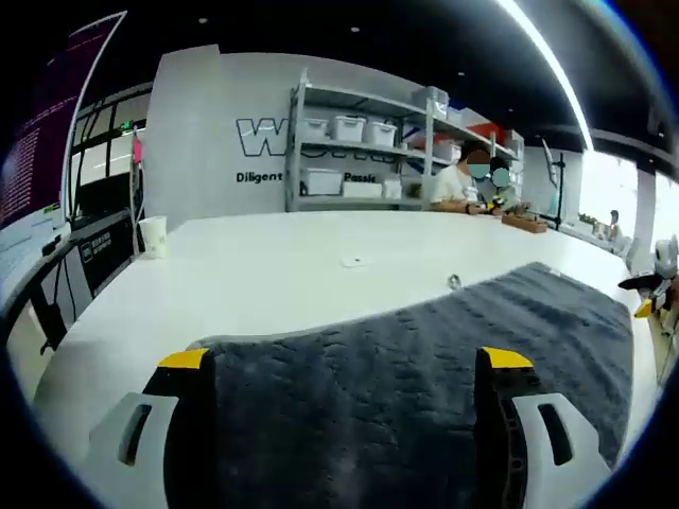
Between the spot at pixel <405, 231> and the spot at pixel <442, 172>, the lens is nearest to the spot at pixel <405, 231>.
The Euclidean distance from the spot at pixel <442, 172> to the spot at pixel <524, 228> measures 0.74m.
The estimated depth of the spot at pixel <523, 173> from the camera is 3.79m.
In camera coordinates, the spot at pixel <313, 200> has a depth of 2.14m.
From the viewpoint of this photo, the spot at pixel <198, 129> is 1.77m away.
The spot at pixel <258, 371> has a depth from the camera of 0.14m.
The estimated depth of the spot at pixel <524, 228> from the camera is 0.99m.
